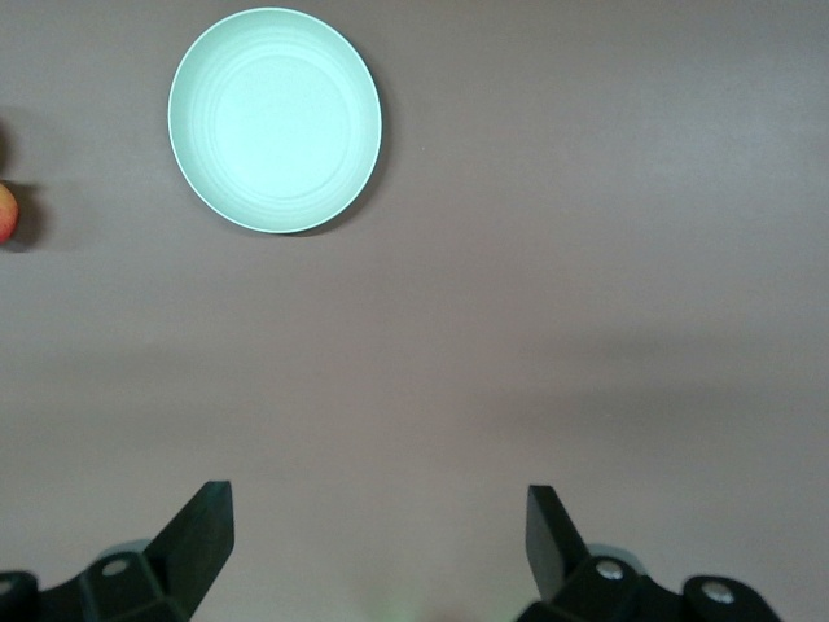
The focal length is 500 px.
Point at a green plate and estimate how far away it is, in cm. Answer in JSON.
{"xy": [275, 119], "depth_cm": 54.7}
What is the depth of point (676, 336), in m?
0.586
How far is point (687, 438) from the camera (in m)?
0.609
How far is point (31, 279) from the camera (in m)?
0.587
